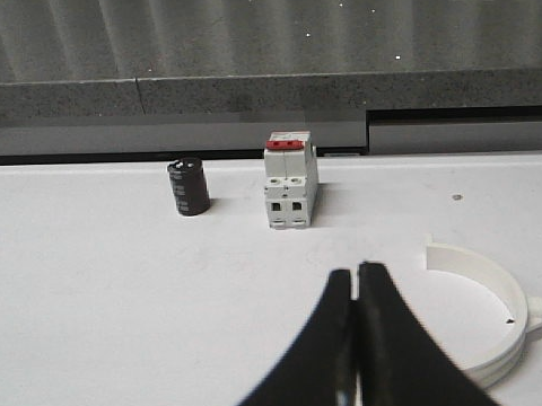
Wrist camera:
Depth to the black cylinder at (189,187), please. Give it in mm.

493 millimeters

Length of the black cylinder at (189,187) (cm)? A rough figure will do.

5 centimeters

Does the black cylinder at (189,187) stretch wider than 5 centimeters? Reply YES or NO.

NO

